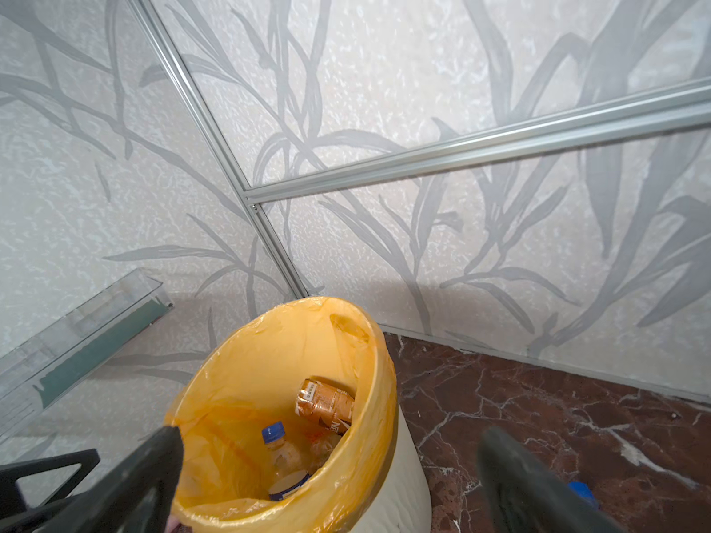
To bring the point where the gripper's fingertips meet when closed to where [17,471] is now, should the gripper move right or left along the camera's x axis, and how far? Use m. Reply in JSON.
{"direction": "left", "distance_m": 0.302}

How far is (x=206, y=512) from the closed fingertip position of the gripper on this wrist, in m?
0.228

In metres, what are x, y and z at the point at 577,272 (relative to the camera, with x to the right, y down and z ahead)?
(0.315, 0.008, 0.467)

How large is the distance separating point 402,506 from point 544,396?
0.316m

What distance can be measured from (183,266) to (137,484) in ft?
2.299

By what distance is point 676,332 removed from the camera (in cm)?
44.6

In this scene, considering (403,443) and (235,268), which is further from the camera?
(235,268)

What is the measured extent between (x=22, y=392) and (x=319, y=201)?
2.014 feet

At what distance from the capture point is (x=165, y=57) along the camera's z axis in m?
0.607

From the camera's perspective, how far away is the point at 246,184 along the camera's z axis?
754 mm

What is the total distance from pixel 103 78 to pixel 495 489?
2.637 feet

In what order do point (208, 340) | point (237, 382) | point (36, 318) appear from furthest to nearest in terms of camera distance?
point (208, 340)
point (36, 318)
point (237, 382)

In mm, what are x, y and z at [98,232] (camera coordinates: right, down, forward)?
(-508, -62, 542)

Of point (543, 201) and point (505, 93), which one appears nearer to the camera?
point (505, 93)

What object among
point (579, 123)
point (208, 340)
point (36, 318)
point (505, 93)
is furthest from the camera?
point (208, 340)

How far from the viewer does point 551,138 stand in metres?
0.355

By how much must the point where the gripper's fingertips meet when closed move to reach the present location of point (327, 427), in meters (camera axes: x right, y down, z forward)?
(-0.035, 0.182, 0.366)

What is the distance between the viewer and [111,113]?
0.550 meters

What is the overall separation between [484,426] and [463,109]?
0.457 m

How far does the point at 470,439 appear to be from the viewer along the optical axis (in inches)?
19.86

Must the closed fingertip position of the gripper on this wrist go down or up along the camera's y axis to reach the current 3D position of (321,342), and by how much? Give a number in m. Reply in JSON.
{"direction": "down", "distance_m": 0.061}

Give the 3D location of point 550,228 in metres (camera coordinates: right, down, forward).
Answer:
(0.269, -0.050, 0.451)

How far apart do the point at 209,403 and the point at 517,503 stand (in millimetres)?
409

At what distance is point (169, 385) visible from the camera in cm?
65.5

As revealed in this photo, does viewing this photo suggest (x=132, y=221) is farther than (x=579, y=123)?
Yes

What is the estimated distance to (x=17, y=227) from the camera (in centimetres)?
45.3

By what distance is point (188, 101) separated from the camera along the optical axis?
25.45 inches
